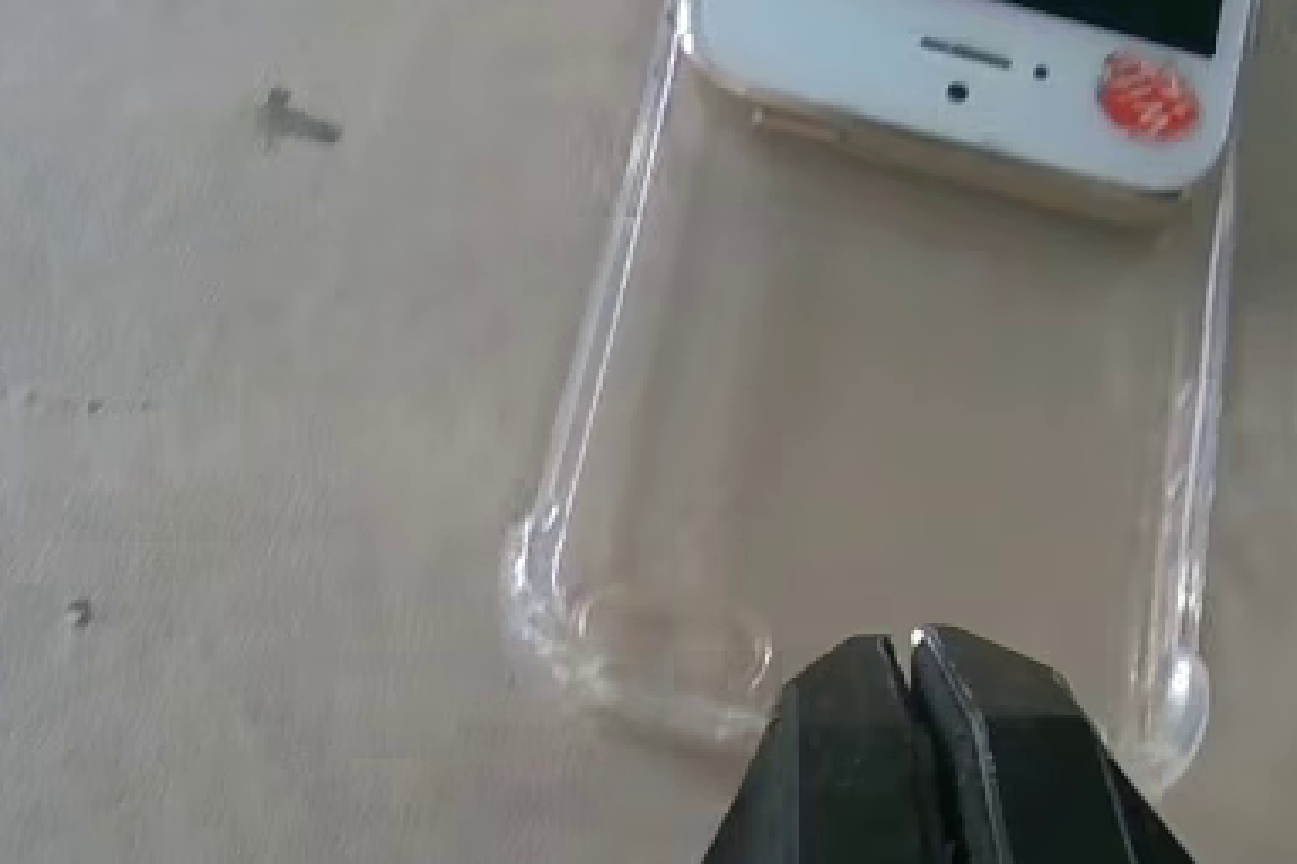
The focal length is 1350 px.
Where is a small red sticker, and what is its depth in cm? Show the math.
Position in the image: (1146, 103)
Endpoints: (1097, 82), (1201, 121)
Apparent size = √((1201 − 1097)² + (121 − 82)²) = 111 px
Physical size ≈ 1.2 cm
Depth = focal length × physical size / apparent size = 1350 × 1.2 / 111 = 14.6 cm
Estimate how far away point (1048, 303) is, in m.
0.14
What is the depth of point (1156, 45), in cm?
13.9
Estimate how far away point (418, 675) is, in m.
0.12
